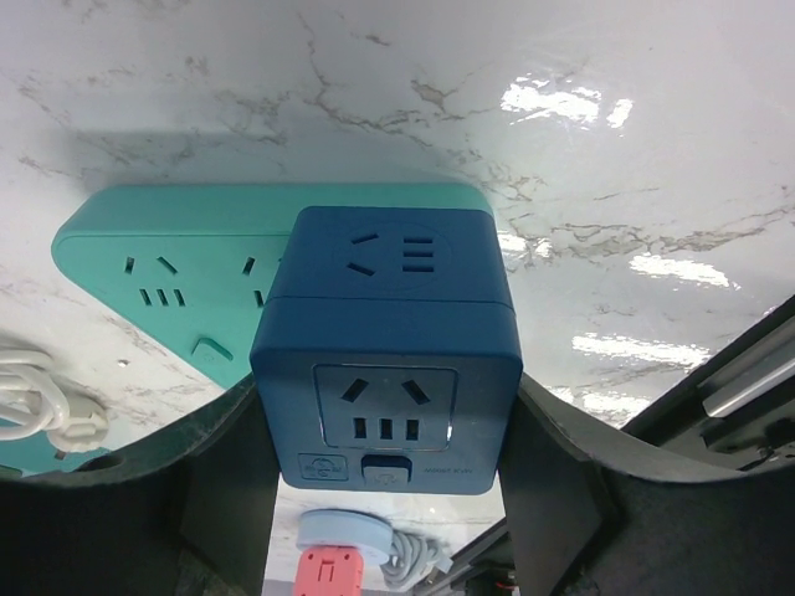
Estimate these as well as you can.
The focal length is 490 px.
Does a leftward nudge carry the teal power strip toward the centre or away from the centre of the image? away from the centre
A horizontal line sweeps down the photo from the top edge. Which of the teal power strip or the blue cube socket does it touch first? the teal power strip
If the blue cube socket and the teal power strip were packed in a box in reverse order from how the photo shows them, which side would the blue cube socket be on, right or left? left
